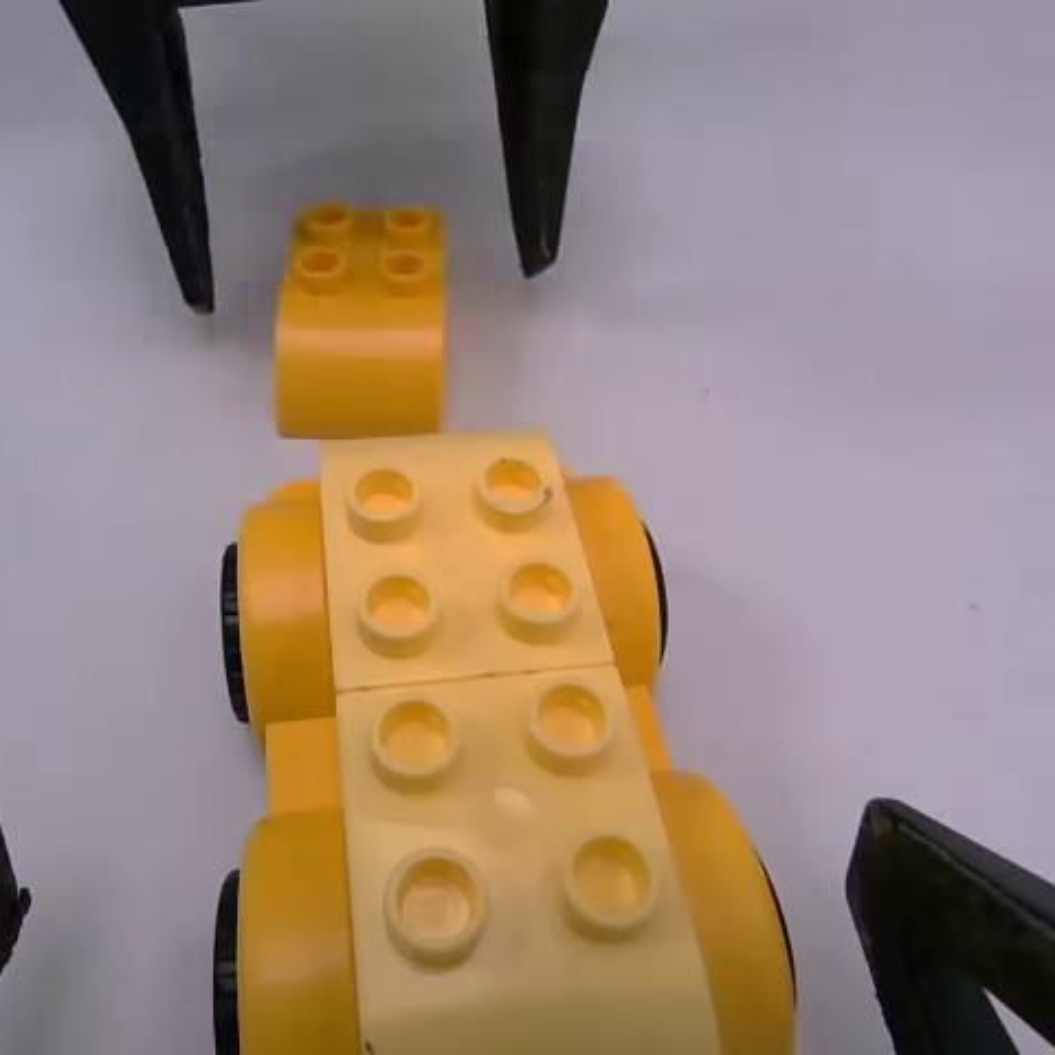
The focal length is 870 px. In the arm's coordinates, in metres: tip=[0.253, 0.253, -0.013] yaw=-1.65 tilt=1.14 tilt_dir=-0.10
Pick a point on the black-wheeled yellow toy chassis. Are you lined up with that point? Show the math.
Black-wheeled yellow toy chassis: at (289, 948)
Going straight down, the gripper lands at: (433, 853)
Error right in the picture ≈ -0.014 m
Error up in the picture ≈ -0.011 m
Picture right, in the arm's axes = (cos(yaw), sin(yaw)) = (cos(-1.65), sin(-1.65)) = (-0.079, -0.997)
Picture up, in the arm's axes = (-sin(yaw), cos(yaw)) = (0.997, -0.079)
Move = error right * picture right + error up * picture up = -0.014 * (-0.079, -0.997) + (-0.011) * (0.997, -0.079) = (-0.010, 0.015) m
Goal = tip + move = (0.253, 0.253) + (-0.010, 0.015) = (0.243, 0.268) m
Length of the move = sqrt((-0.010)^2 + 0.015^2) = 0.018 m
Lined up (within 0.02 m)? 0.018 < 0.02, so yes
